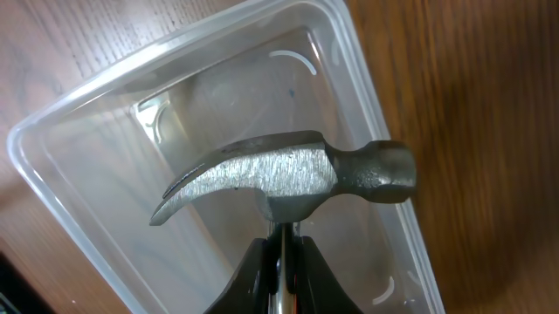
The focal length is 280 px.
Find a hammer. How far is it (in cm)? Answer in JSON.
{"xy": [279, 174], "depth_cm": 6.9}
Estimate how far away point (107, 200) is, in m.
0.28
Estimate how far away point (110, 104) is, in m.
0.24
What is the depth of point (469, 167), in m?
0.24
